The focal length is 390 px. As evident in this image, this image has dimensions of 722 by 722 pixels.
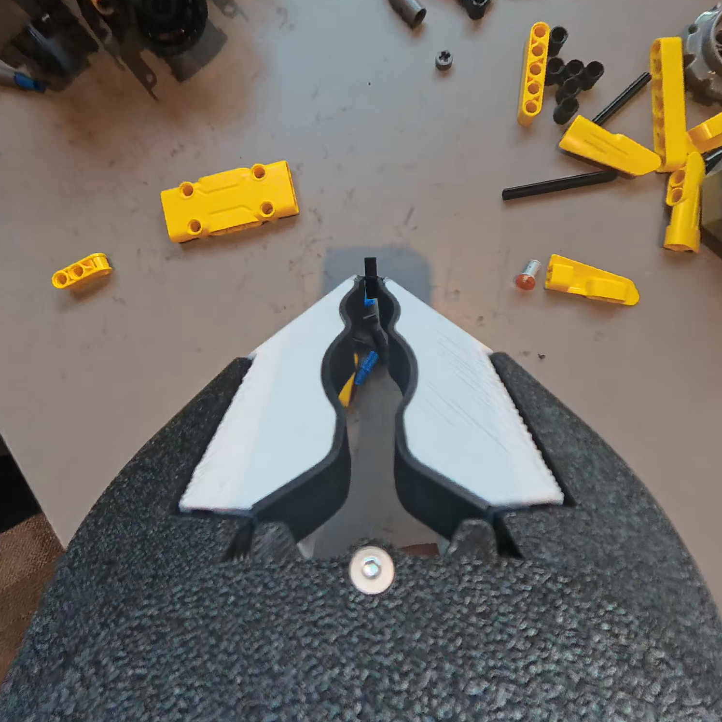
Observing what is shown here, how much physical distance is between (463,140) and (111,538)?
0.177 metres

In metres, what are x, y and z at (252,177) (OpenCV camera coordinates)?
(-0.046, -0.080, 0.161)

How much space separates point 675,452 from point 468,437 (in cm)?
14.0

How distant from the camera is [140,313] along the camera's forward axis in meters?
0.178

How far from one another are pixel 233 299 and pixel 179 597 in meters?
0.138

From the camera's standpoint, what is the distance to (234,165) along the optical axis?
16.9 centimetres

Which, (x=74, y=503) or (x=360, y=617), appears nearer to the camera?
(x=360, y=617)

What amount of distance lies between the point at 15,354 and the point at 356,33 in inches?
8.33

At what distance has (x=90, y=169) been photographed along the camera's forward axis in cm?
17.4

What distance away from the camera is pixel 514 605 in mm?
51

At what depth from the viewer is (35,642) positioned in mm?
54

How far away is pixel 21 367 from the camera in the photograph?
0.184 metres

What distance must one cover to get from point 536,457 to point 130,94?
0.721 ft

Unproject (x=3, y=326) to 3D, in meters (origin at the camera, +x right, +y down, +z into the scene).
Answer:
(-0.162, -0.018, 0.183)

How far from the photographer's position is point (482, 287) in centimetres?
16.3

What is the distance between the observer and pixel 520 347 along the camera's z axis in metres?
0.164

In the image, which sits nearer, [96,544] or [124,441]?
[96,544]

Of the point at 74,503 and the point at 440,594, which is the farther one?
the point at 74,503

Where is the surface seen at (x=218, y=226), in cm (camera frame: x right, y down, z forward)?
(-6.1, -5.9, 16.4)

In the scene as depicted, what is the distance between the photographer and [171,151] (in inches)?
6.72

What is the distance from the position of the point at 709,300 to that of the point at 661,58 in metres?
0.101
